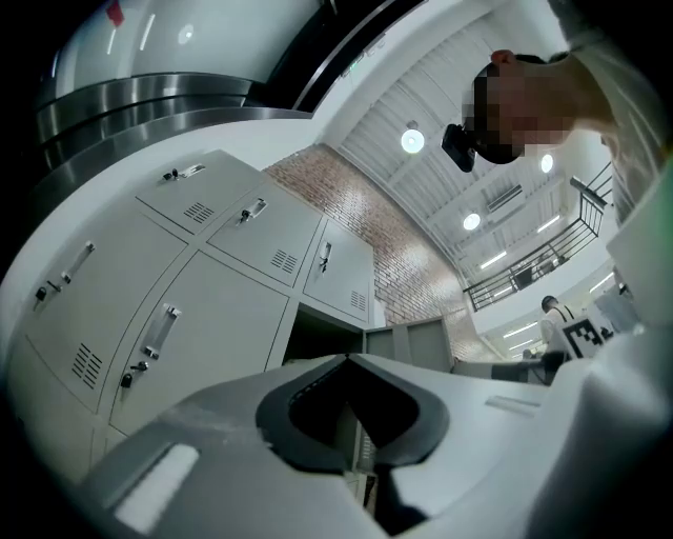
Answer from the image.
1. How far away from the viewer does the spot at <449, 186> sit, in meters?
The spot at <449, 186> sits about 3.523 meters away.
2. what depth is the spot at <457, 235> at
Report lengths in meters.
Depth: 4.433 meters.
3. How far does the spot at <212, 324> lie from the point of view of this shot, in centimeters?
Roughly 25.9 centimeters from the viewpoint.
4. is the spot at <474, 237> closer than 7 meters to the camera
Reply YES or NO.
YES
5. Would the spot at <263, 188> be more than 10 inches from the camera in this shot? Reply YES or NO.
YES
